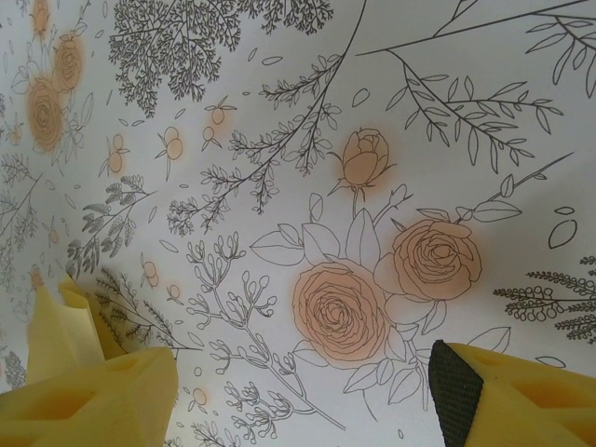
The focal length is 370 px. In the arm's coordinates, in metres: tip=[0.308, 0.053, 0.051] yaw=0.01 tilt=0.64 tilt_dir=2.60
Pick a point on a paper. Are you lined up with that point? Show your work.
Paper: pixel (292, 193)
Spot straight below the gripper: (367, 311)
Gap right in the picture ≈ -0.030 m
Gap up in the picture ≈ 0.041 m
Picture right, in the arm's axes = (cos(yaw), sin(yaw)) = (cos(0.01), sin(0.01)) = (1.000, 0.010)
Picture up, in the arm's axes = (-sin(yaw), cos(yaw)) = (-0.010, 1.000)
Move = gap right × picture right + gap up × picture up = -0.030 × (1.000, 0.010) + 0.041 × (-0.010, 1.000) = (-0.030, 0.041) m
Goal = tip + move = (0.308, 0.053) + (-0.030, 0.041) = (0.278, 0.094) m
Distance to move = √((-0.030)² + 0.041²) = 0.051 m
Lined up (within 0.02 m)? 0.051 ≥ 0.02, so no
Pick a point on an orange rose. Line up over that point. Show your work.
Orange rose: pixel (433, 263)
Spot straight below the gripper: (367, 311)
Gap right in the picture ≈ 0.021 m
Gap up in the picture ≈ 0.020 m
Picture right, in the arm's axes = (cos(yaw), sin(yaw)) = (cos(0.01), sin(0.01)) = (1.000, 0.010)
Picture up, in the arm's axes = (-sin(yaw), cos(yaw)) = (-0.010, 1.000)
Move = gap right × picture right + gap up × picture up = 0.021 × (1.000, 0.010) + 0.020 × (-0.010, 1.000) = (0.021, 0.020) m
Goal = tip + move = (0.308, 0.053) + (0.021, 0.020) = (0.329, 0.073) m
Distance to move = √(0.021² + 0.020²) = 0.029 m
Lined up before the move (within 0.02 m)? 0.029 ≥ 0.02, so no
